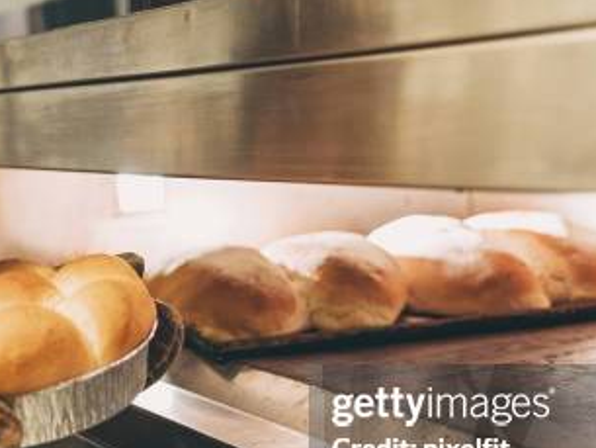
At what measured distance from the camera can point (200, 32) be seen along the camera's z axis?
31.6 inches

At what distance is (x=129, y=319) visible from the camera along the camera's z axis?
32.9 inches

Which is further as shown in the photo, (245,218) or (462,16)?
(245,218)

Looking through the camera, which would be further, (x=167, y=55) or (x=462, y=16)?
(x=167, y=55)

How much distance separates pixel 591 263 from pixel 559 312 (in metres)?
0.11

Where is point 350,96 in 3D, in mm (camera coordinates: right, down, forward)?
(33, -82, 666)

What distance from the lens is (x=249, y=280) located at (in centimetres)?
123

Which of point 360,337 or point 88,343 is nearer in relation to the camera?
point 88,343

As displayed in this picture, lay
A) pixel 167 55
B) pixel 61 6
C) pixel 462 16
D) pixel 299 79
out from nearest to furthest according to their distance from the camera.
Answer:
pixel 462 16 → pixel 299 79 → pixel 167 55 → pixel 61 6

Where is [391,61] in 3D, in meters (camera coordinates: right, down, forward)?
(0.06, -0.10, 0.64)

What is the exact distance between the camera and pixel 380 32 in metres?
0.64

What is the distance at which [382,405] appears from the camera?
951 mm

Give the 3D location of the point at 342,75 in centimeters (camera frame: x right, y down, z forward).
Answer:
(3, -10, 67)

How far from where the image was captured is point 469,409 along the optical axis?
0.92 meters

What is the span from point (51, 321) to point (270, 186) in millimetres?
748

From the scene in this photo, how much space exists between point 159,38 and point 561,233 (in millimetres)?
763

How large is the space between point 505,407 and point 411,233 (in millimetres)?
539

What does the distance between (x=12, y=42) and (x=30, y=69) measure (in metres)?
0.07

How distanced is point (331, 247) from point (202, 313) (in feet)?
0.75

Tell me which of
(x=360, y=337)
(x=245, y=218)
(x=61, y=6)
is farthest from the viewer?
(x=61, y=6)

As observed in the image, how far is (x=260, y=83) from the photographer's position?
2.45 ft

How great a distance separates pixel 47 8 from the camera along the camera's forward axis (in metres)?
3.10

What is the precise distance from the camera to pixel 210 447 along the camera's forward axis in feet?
3.03
